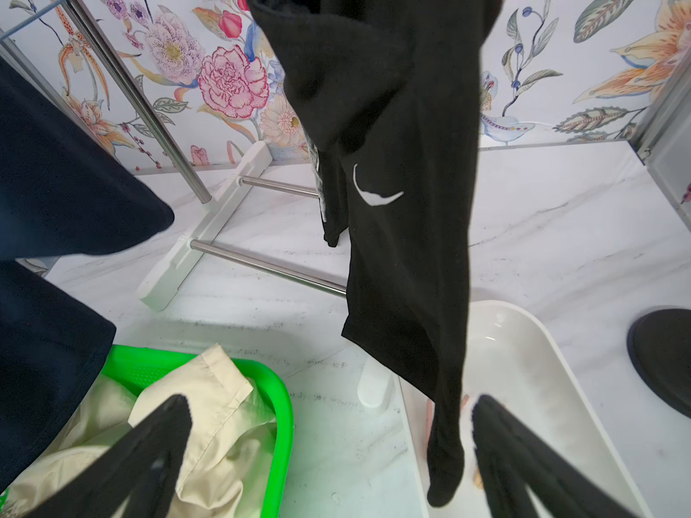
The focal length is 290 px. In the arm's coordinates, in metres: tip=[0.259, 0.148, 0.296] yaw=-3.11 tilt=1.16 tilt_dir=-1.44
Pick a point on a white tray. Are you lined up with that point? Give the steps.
White tray: at (551, 381)
Spot straight below the gripper: (384, 475)
Offset right in the image ≈ 0.180 m
Offset up in the image ≈ 0.071 m
Image right, in the arm's axes = (cos(yaw), sin(yaw)) = (cos(-3.11), sin(-3.11)) = (-1.000, -0.032)
Image up, in the arm's axes = (-sin(yaw), cos(yaw)) = (0.032, -1.000)
Move = offset right × image right + offset up × image up = 0.180 × (-1.000, -0.032) + 0.071 × (0.032, -1.000) = (-0.178, -0.077) m
New position = tip + move = (0.259, 0.148) + (-0.178, -0.077) = (0.081, 0.071) m
Distance to move = √((-0.178)² + (-0.077)²) = 0.194 m
Lined up (within 0.02 m)? 0.194 ≥ 0.02, so no
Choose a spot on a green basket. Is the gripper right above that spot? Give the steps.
Green basket: at (285, 403)
Spot straight below the gripper: (384, 475)
Offset right in the image ≈ -0.083 m
Offset up in the image ≈ 0.046 m
Image right, in the arm's axes = (cos(yaw), sin(yaw)) = (cos(-3.11), sin(-3.11)) = (-1.000, -0.032)
Image up, in the arm's axes = (-sin(yaw), cos(yaw)) = (0.032, -1.000)
Move = offset right × image right + offset up × image up = -0.083 × (-1.000, -0.032) + 0.046 × (0.032, -1.000) = (0.084, -0.043) m
New position = tip + move = (0.259, 0.148) + (0.084, -0.043) = (0.343, 0.105) m
Distance to move = √(0.084² + (-0.043)²) = 0.094 m
Lined up (within 0.02 m)? 0.094 ≥ 0.02, so no
